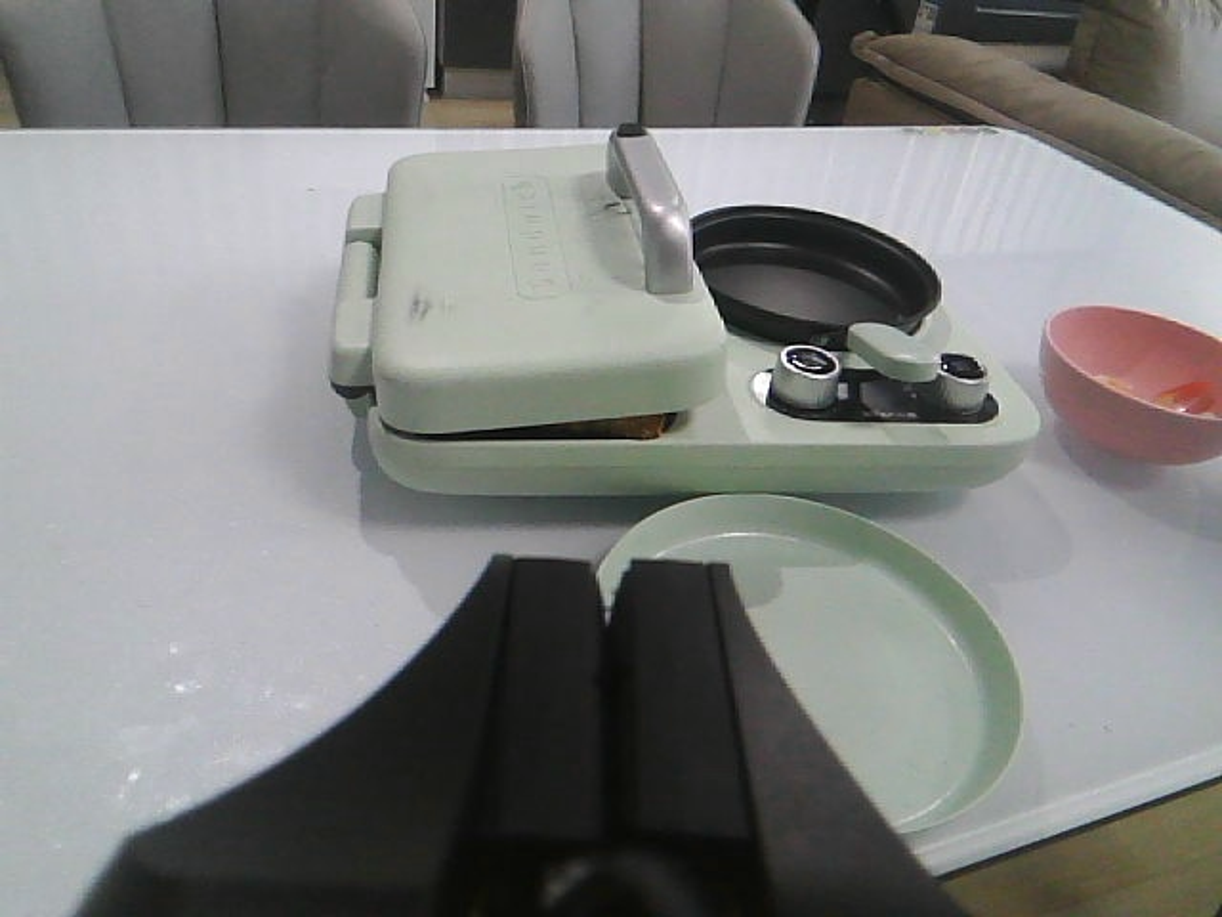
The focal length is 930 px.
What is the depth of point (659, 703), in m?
0.086
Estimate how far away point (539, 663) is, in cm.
9.2
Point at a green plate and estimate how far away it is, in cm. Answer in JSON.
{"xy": [862, 648], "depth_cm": 41.7}
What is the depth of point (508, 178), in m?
0.552
